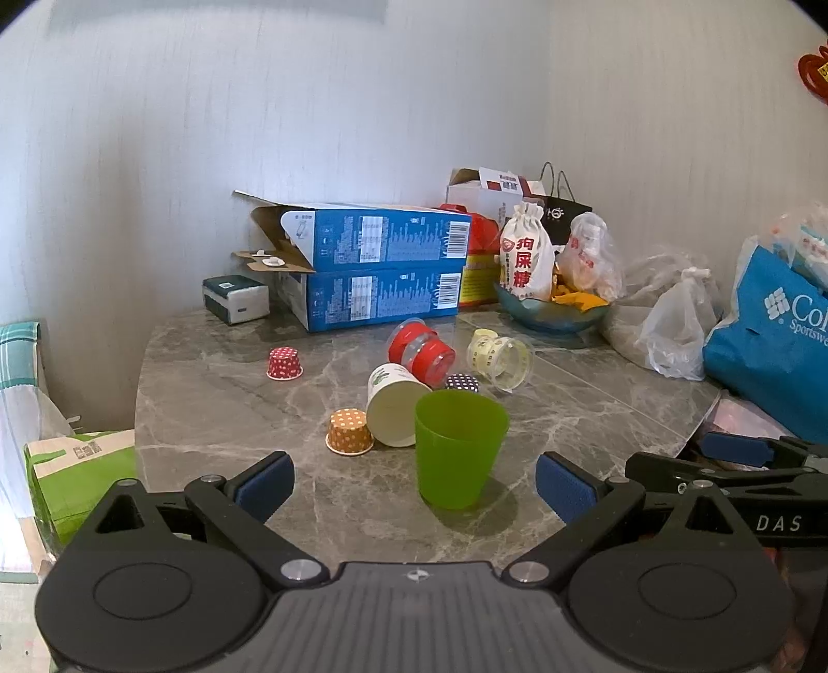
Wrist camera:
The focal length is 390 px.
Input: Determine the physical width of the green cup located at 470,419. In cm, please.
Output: 6.4
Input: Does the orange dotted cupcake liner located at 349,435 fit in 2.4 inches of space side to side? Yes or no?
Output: yes
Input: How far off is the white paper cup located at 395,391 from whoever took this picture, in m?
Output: 0.366
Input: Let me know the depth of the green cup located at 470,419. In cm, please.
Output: 32.0
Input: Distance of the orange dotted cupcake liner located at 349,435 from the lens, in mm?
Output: 362
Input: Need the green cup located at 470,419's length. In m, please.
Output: 0.100
